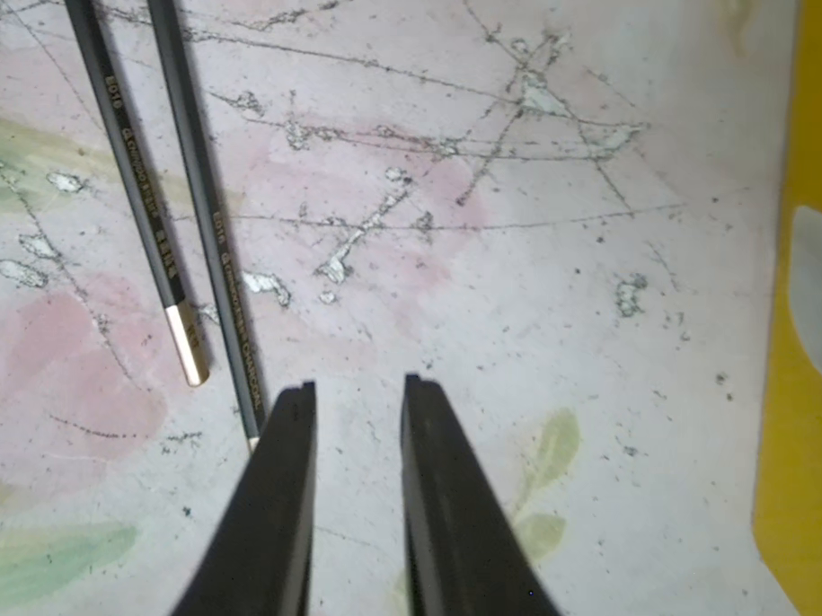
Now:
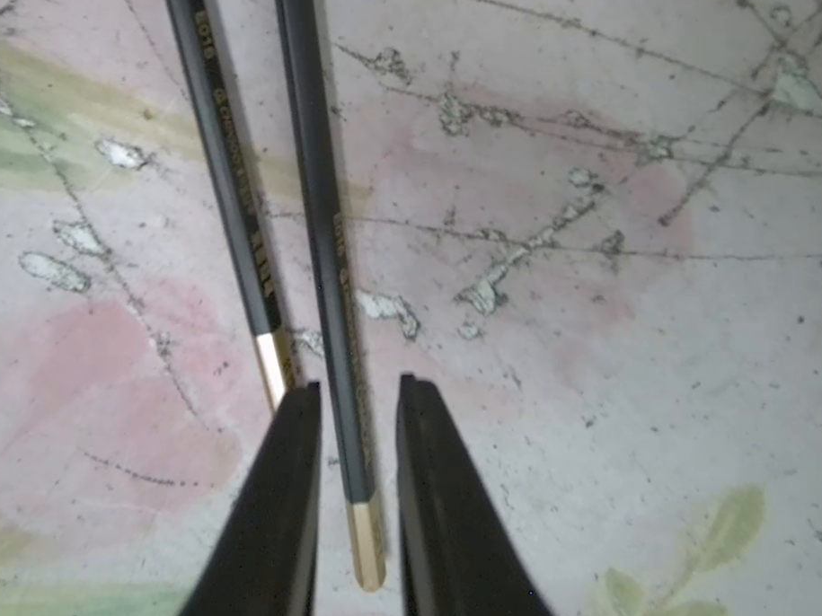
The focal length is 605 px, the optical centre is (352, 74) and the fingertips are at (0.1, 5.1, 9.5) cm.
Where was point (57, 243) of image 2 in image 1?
[23, 251]
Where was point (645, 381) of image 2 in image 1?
[466, 328]
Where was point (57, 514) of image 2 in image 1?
[31, 467]
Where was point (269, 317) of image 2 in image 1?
[174, 293]
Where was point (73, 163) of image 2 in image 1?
[31, 191]
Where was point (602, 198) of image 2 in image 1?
[412, 188]
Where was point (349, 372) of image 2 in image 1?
[236, 332]
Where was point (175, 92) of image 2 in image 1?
[99, 134]
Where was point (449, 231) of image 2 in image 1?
[303, 221]
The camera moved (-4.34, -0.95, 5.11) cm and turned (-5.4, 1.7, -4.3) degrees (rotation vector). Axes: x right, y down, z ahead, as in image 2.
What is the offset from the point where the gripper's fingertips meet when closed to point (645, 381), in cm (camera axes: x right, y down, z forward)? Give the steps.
Same point in image 1: (466, 328)
Lens distortion: small
With the camera's turn undone = (466, 328) rotated by (5.4, -1.7, 4.3) degrees = (427, 269)
Shift in x = 427 − 645 = -218 px
Pixels from centre = 427 − 352 = 75 px
Depth = (focal length × move right − pixels from centre × move ahead) ÷ shift = (605 × (-4.34) − 75 × 5.11) ÷ (-218) = (-2625.7 − 383.25) ÷ (-218) = -3008.95 ÷ (-218) = 13.8 cm
Right of the camera ≈ 6.7 cm
Down from the camera ≈ 6.5 cm
From the fingertips = (right, down, depth) − fingertips = (6.7, 6.5, 13.8) − (0.1, 5.1, 9.5) = (6.6, 1.4, 4.3) cm
Would the fingertips close on that exact spot? no
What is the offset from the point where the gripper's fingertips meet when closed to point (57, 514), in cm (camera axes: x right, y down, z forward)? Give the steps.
Same point in image 1: (31, 467)
Lens distortion: small
With the camera's turn undone = (31, 467) rotated by (5.4, -1.7, 4.3) degrees = (0, 372)
Shift in y = 372 − 514 = -142 px
Pixels from centre = 372 − 74 = 298 px
Depth = (focal length × move down − pixels from centre × move ahead) ÷ shift = (605 × (-0.95) − 298 × 5.11) ÷ (-142) = (-574.75 − 1522.78) ÷ (-142) = -2097.53 ÷ (-142) = 14.8 cm
Right of the camera ≈ -7.3 cm
Down from the camera ≈ 10.1 cm
From the fingertips = (right, down, depth) − fingertips = (-7.3, 10.1, 14.8) − (0.1, 5.1, 9.5) = (-7.4, 5.0, 5.3) cm
Would the fingertips close on that exact spot? no
